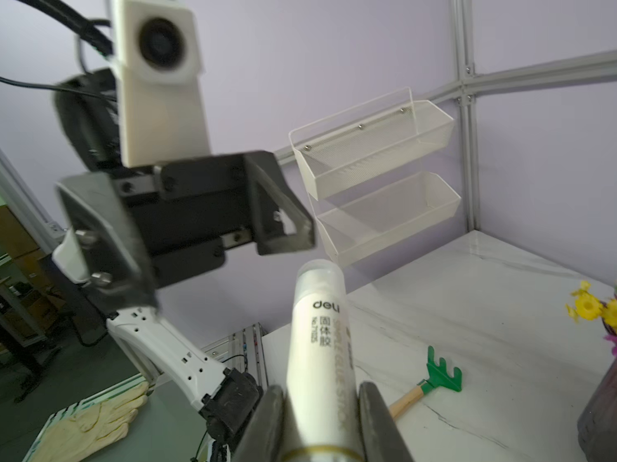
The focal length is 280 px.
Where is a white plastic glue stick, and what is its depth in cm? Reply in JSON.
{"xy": [322, 453], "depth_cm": 6.8}
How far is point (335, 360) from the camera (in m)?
0.095
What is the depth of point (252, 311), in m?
0.802
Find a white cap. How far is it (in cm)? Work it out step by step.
Position in the image: (319, 276)
Edge pixels: (296, 282), (343, 279)
Size in pixels = sqrt((343 - 296)**2 + (282 - 279)**2) = 47 px
Real size ~ 2.3 cm
Depth = focal length * real size / size in pixels = 280 * 2.3 / 47 = 13.7 cm
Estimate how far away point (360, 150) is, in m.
0.684
